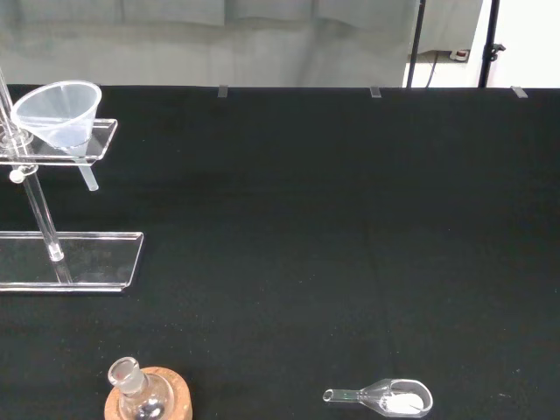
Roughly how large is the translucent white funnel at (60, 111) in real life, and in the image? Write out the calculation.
True span ≈ 7.7 cm
Edge pixels: (18, 100), (93, 120)
Span in the image = √((93 - 18)² + (120 - 100)²) = 78 px
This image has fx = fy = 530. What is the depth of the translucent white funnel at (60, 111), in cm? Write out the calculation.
Depth = focal length × true span / span in the image = 530 × 7.7 / 78 = 52.3 cm
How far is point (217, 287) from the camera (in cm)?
65.3
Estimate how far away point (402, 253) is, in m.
0.707
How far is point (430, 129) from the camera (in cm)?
95.0
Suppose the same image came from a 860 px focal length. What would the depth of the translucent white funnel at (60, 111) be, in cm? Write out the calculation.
Depth = focal length × true span / span in the image = 860 × 7.7 / 78 = 84.9 cm
